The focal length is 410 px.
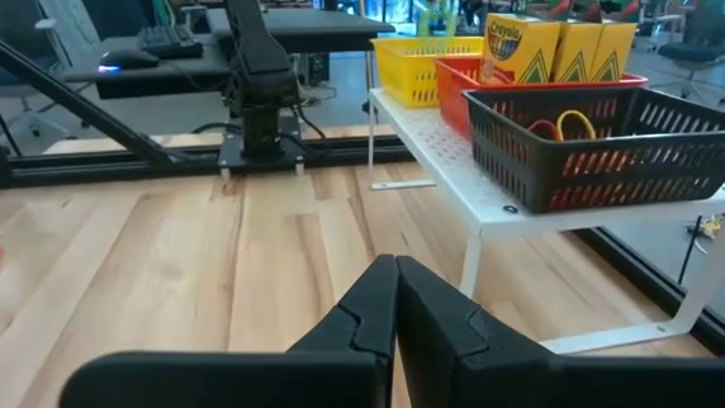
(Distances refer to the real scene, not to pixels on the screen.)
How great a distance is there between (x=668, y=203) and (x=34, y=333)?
1.601ft

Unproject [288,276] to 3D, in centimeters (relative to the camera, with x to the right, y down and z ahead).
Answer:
(-7.4, 7.3, 40.9)

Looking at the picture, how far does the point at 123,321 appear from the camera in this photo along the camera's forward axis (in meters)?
0.354

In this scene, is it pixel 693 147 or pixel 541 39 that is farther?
pixel 541 39

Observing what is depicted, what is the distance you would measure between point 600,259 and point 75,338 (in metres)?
0.507

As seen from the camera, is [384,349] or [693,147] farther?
[693,147]

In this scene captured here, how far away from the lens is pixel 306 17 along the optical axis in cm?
112.6

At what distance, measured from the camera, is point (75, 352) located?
32.2cm

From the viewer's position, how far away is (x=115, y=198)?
53.7 centimetres

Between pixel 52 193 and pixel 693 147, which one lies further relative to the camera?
pixel 52 193

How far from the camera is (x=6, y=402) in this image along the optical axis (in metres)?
0.286

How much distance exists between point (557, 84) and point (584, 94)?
0.025 meters

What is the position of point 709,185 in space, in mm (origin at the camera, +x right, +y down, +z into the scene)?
(216, -11, 254)

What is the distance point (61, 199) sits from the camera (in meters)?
0.531

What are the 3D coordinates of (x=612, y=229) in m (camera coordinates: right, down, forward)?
(0.290, 0.030, 0.473)

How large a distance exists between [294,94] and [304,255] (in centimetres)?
25.5

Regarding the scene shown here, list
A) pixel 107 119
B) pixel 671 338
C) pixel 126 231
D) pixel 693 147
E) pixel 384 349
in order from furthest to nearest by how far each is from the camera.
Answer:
1. pixel 107 119
2. pixel 126 231
3. pixel 671 338
4. pixel 693 147
5. pixel 384 349

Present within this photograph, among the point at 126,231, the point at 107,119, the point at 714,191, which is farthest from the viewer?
the point at 107,119

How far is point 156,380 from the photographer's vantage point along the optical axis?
34 millimetres

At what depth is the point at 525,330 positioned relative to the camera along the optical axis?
353 millimetres

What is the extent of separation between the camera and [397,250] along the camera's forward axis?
17.76 inches

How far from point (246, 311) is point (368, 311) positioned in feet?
1.055

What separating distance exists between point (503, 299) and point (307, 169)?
1.161ft
